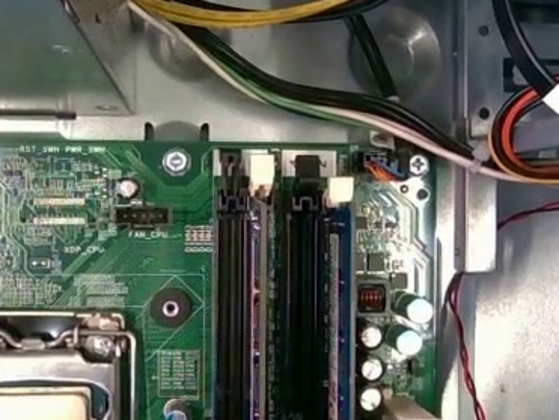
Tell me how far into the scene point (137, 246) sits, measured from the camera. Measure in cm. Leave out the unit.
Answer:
17.3
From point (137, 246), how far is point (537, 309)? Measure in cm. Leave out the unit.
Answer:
13.5
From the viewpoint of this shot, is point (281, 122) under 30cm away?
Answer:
yes
